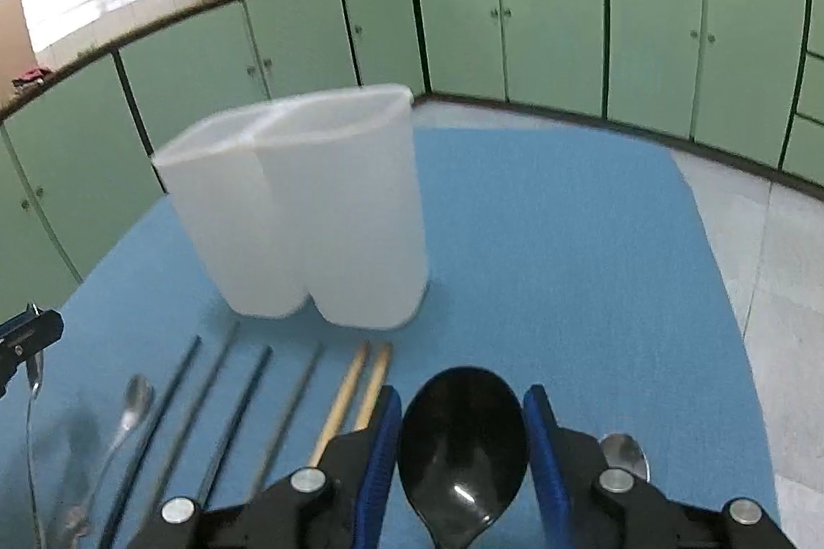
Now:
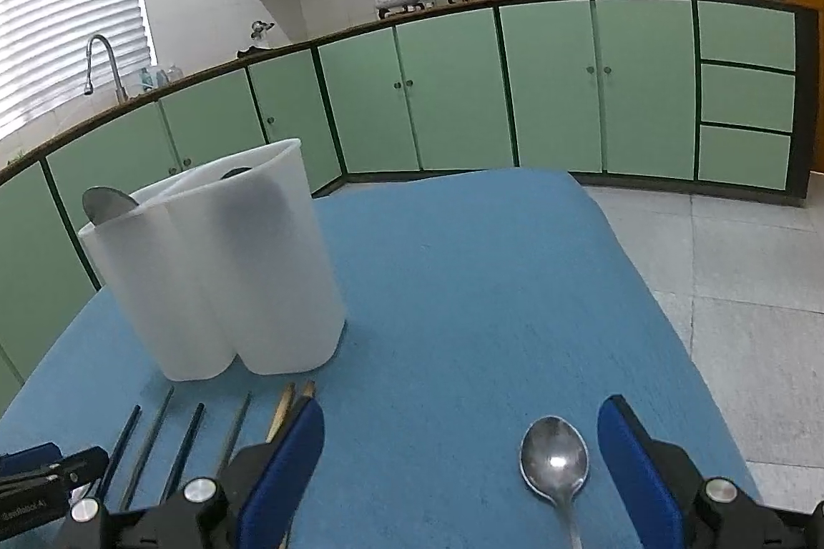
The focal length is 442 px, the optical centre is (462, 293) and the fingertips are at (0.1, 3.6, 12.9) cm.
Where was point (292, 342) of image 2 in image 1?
[371, 297]
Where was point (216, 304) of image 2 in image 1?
[294, 246]
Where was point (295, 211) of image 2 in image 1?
[394, 170]
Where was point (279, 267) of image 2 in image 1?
[369, 222]
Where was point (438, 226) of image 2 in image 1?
[529, 192]
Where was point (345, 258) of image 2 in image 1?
[432, 207]
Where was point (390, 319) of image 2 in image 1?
[473, 283]
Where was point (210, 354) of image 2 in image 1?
[281, 293]
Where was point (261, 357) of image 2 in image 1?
[336, 307]
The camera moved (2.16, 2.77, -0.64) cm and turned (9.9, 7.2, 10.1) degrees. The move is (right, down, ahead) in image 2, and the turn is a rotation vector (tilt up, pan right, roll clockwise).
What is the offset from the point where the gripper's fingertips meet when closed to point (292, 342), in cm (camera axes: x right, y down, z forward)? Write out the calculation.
Match in image 1: (371, 297)
Lens distortion: small
Without the rotation = (371, 297) rotated by (-9.9, -7.2, -10.1) degrees = (318, 398)
Parallax in y = 398 − 342 = 56 px
Pixels from centre = 398 − 293 = 105 px
Depth = (focal length × move down − pixels from centre × move ahead) ÷ parallax = (442 × 2.77 − 105 × (-0.64)) ÷ 56 = (1224.34 − (-67.2)) ÷ 56 = 1291.54 ÷ 56 = 23.1 cm
Right of the camera ≈ -9.4 cm
Down from the camera ≈ 2.7 cm
Offset = (right, down, depth) − fingertips = (-9.4, 2.7, 23.1) − (0.1, 3.6, 12.9) = (-9.5, -0.9, 10.2) cm
Between the fingers? no
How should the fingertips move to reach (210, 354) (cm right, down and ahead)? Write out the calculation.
Match in image 1: (281, 293)
Lens distortion: too large to triangulate
Depth ≈ 24.2 cm
Right of the camera ≈ -15.8 cm
Down from the camera ≈ 3.8 cm
Offset = (right, down, depth) − fingertips = (-15.8, 3.8, 24.2) − (0.1, 3.6, 12.9) = (-15.9, 0.2, 11.3) cm
Between the fingers? no
